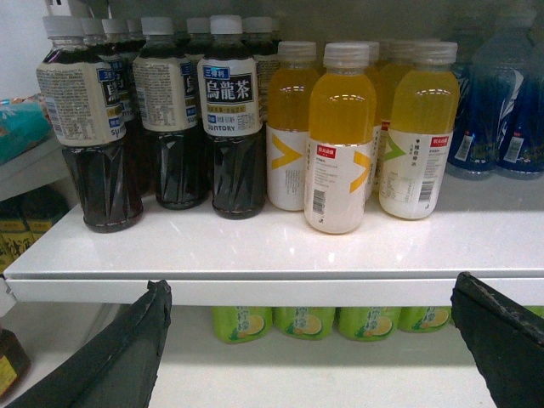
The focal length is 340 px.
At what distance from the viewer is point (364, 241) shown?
14.00 inches

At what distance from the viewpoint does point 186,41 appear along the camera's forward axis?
0.367m

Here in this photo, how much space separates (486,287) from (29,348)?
0.668 meters

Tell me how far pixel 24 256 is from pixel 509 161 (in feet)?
2.048

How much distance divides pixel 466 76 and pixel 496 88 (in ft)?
0.140

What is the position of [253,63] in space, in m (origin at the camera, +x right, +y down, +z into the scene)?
(-0.024, -0.144, 0.328)

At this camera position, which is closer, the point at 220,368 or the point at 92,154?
the point at 92,154

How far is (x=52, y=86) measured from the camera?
0.963ft

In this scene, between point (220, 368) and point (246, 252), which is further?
point (220, 368)

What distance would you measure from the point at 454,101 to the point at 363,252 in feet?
0.568

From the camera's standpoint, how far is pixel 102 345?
0.072m

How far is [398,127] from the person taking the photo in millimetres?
350

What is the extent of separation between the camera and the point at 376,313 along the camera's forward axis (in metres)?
0.484

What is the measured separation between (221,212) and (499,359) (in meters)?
0.338

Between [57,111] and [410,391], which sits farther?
[410,391]

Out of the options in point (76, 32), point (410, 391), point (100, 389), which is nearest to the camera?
point (100, 389)

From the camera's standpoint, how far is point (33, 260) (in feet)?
1.097

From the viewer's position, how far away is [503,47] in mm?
462

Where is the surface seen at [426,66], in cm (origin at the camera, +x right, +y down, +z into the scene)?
(14.0, -13.7, 31.9)

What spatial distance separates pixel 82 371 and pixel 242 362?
0.496 metres

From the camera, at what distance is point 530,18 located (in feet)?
1.464

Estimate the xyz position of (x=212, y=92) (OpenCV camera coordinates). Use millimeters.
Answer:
(-64, -115, 325)

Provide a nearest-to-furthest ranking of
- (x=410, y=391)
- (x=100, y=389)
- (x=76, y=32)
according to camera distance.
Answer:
1. (x=100, y=389)
2. (x=76, y=32)
3. (x=410, y=391)
